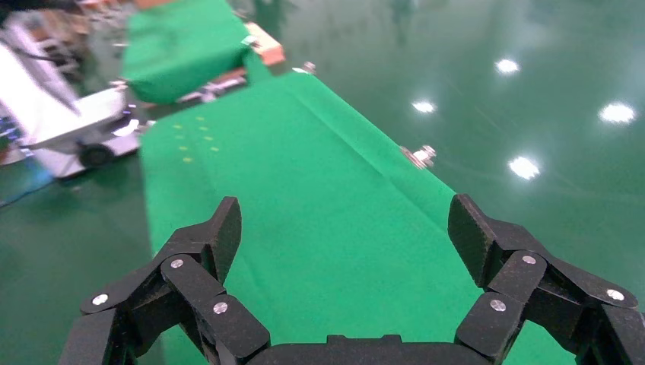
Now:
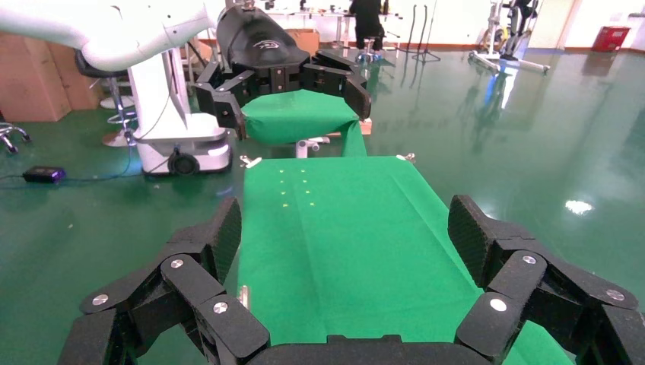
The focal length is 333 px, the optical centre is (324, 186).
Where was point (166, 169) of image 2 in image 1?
[80, 167]
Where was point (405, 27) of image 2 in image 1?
out of view
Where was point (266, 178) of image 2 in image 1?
[164, 140]
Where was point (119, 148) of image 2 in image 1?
[16, 163]
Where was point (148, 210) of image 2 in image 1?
[77, 214]
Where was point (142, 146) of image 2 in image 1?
[39, 152]
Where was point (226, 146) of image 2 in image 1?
[134, 120]
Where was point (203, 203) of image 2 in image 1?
[132, 187]
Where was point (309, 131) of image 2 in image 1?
[204, 75]
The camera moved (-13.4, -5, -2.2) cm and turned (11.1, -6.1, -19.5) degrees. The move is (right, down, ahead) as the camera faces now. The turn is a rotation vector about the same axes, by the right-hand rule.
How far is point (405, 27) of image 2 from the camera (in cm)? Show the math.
Same point in image 1: out of view, so can't triangulate
Depth ≈ 444.3 cm
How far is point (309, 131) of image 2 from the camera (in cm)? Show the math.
Same point in image 1: (204, 75)
Lens distortion: small
Without the rotation = (204, 75) rotated by (-11.1, 6.1, 19.5) degrees = (277, 119)
Shift in x = 277 - 309 = -32 px
Pixels from centre = 277 - 324 = -47 px
Depth = (focal length * move right - pixels from centre * move ahead) / shift = (333 * (-13.4) - (-47) * (-2.2)) / (-32) = (-4462.2 - 103.4) / (-32) = -4565.6 / (-32) = 142.7 cm
